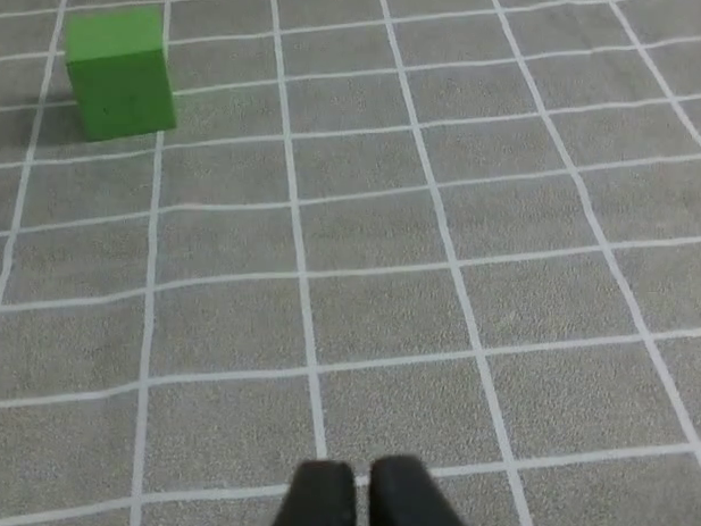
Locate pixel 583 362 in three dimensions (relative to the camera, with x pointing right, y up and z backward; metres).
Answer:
(0.067, -0.029, -0.300)

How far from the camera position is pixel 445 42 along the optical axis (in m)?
0.44

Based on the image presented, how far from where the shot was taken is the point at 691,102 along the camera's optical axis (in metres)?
0.40

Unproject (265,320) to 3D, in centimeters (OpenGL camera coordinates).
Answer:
(-2.6, -1.8, -31.6)

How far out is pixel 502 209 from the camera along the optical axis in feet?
1.16

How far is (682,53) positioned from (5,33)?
11.46 inches

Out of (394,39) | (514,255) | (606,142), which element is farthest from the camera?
(394,39)

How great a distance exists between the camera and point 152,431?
11.23 inches

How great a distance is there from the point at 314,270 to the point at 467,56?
0.14 m

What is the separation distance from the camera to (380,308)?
319 mm

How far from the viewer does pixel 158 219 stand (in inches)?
13.98

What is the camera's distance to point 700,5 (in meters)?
0.45

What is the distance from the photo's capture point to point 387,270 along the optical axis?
0.33 meters

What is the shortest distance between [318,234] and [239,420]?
0.08 metres

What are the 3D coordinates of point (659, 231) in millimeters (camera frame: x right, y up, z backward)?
(101, 10, -342)

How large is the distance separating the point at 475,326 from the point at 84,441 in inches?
4.69

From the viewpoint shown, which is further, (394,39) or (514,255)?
(394,39)

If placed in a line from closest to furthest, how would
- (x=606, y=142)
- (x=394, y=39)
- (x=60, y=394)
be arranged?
(x=60, y=394), (x=606, y=142), (x=394, y=39)

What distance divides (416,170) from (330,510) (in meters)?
0.28

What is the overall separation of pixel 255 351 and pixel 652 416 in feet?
0.38

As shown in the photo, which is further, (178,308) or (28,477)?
(178,308)

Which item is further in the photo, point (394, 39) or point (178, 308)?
point (394, 39)

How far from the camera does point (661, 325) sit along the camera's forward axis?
0.31 meters
